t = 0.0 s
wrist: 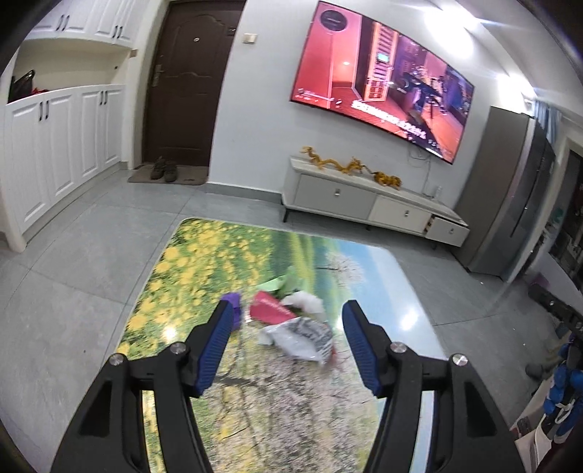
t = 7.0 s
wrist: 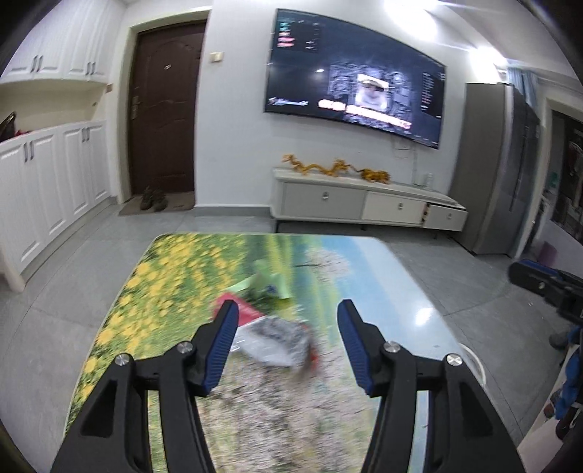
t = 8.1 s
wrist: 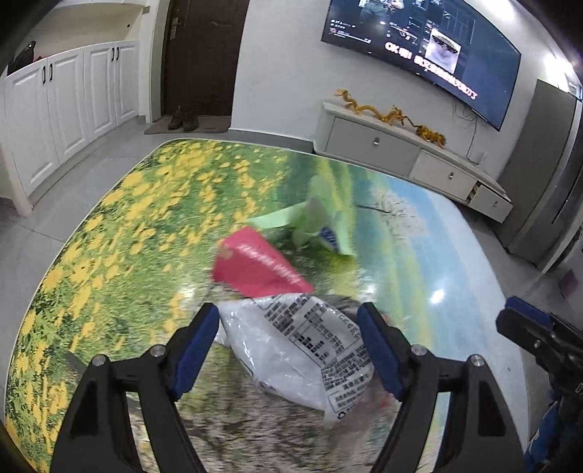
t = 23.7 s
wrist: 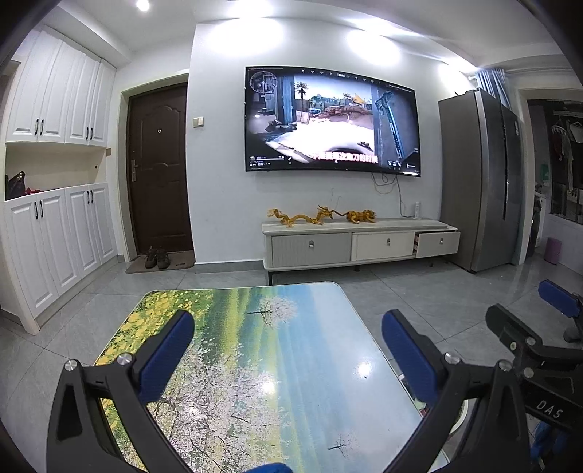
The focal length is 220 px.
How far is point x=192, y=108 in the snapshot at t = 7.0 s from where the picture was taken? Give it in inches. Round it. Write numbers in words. Sixty-eight inches
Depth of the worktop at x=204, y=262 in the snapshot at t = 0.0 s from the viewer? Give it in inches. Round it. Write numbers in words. Sixteen inches
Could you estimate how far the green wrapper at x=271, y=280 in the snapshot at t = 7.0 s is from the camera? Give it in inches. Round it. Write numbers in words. Thirteen inches
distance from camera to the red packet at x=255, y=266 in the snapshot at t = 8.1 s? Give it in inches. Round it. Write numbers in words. Six inches
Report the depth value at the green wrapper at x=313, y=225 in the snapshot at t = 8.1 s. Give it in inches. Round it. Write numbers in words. Seven inches
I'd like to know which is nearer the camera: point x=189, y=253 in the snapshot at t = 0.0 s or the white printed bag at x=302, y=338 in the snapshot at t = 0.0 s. The white printed bag at x=302, y=338 in the snapshot at t = 0.0 s
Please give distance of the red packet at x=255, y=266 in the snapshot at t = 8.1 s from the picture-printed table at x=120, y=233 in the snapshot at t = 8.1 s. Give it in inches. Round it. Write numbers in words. Six inches
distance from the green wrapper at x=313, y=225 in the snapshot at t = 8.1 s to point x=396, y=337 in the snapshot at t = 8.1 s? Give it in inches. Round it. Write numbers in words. Five inches
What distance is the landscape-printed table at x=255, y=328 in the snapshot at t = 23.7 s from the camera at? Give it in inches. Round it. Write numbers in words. Eighteen inches
